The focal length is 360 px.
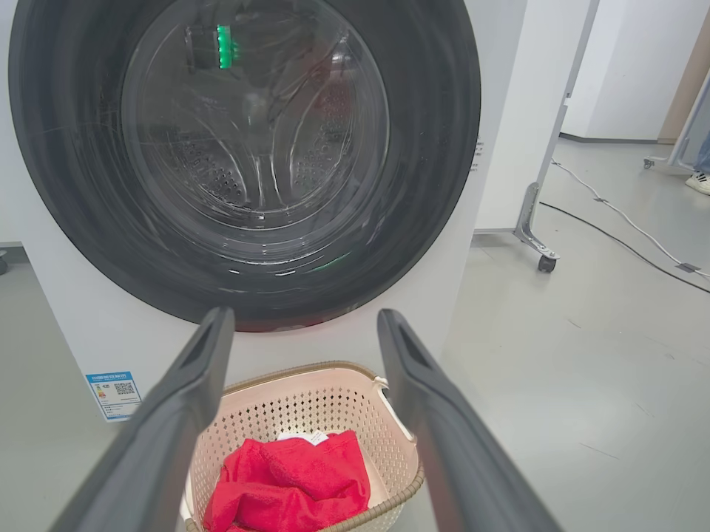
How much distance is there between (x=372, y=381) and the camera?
1.728ft

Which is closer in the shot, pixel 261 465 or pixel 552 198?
pixel 261 465

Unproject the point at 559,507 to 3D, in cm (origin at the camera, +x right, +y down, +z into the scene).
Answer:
(28.5, 33.8, 53.7)

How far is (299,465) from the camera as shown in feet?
1.38

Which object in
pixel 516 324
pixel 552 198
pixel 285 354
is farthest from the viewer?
pixel 552 198

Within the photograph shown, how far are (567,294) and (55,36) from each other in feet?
3.86

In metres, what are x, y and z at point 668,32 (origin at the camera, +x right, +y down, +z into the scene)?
(2.230, -1.670, 2.683)

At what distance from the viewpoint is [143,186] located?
0.39 meters

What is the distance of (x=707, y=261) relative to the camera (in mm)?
1318

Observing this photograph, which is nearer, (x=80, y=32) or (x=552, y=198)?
(x=80, y=32)

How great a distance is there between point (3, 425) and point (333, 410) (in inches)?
22.16

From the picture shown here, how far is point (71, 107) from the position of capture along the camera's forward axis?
31.6cm

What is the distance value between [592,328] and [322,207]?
79.0cm

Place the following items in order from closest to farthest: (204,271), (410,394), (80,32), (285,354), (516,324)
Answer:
1. (410,394)
2. (80,32)
3. (204,271)
4. (285,354)
5. (516,324)

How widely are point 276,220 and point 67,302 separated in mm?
290

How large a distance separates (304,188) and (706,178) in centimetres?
263.1

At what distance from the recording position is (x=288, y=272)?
45.5cm

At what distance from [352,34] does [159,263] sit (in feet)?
1.08

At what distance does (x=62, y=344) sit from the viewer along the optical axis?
0.71m

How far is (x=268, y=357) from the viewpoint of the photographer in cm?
54.7

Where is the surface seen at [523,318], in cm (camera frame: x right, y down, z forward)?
(40.7, 13.0, 94.0)

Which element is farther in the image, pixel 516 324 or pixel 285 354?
pixel 516 324

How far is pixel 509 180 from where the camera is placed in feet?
3.80
